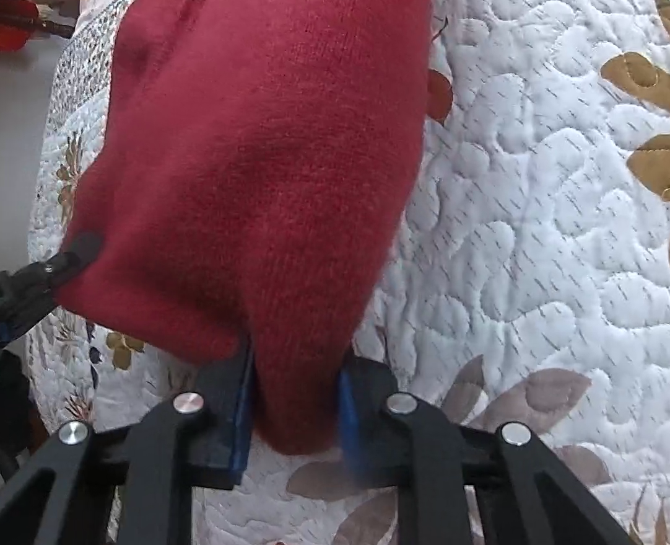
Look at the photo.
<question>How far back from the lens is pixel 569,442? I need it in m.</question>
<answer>approximately 0.110 metres</answer>
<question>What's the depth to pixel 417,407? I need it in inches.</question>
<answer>approximately 3.0 inches</answer>
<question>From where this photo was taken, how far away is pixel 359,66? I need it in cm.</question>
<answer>approximately 9.0 centimetres</answer>
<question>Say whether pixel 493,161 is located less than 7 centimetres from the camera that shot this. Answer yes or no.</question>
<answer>no</answer>
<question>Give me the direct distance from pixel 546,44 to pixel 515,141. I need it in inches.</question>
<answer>approximately 1.8 inches</answer>
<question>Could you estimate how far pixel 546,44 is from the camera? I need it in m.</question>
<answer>approximately 0.117 metres</answer>
